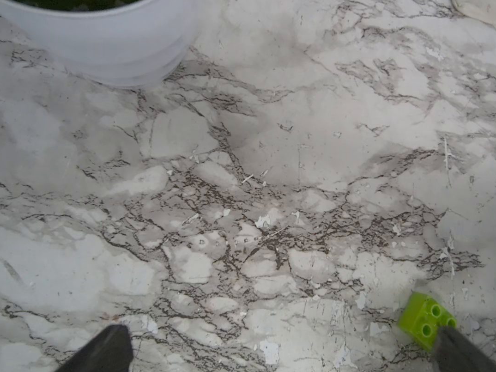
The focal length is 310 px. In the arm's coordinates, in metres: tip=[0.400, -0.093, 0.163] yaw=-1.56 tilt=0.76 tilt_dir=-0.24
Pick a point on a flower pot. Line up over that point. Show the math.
Flower pot: pixel (122, 46)
Going straight down, the gripper lands at: (230, 287)
Gap right in the image ≈ -0.070 m
Gap up in the image ≈ 0.121 m
Image right, in the arm's axes = (cos(yaw), sin(yaw)) = (cos(-1.56), sin(-1.56)) = (0.011, -1.000)
Image up, in the arm's axes = (-sin(yaw), cos(yaw)) = (1.000, 0.011)
Move = gap right × image right + gap up × image up = -0.070 × (0.011, -1.000) + 0.121 × (1.000, 0.011) = (0.120, 0.071) m
Goal = tip + move = (0.400, -0.093) + (0.120, 0.071) = (0.520, -0.022) m
Length of the move = √(0.120² + 0.071²) = 0.139 m
Lined up to begin with (within 0.02 m)? 0.139 ≥ 0.02, so no
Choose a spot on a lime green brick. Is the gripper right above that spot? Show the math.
Lime green brick: pixel (424, 315)
Going straight down, the gripper lands at: (230, 287)
Gap right in the image ≈ 0.150 m
Gap up in the image ≈ -0.022 m
Image right, in the arm's axes = (cos(yaw), sin(yaw)) = (cos(-1.56), sin(-1.56)) = (0.011, -1.000)
Image up, in the arm's axes = (-sin(yaw), cos(yaw)) = (1.000, 0.011)
Move = gap right × image right + gap up × image up = 0.150 × (0.011, -1.000) + (-0.022) × (1.000, 0.011) = (-0.020, -0.150) m
Goal = tip + move = (0.400, -0.093) + (-0.020, -0.150) = (0.380, -0.243) m
Length of the move = √((-0.020)² + (-0.150)²) = 0.151 m
Lined up (within 0.02 m)? 0.151 ≥ 0.02, so no
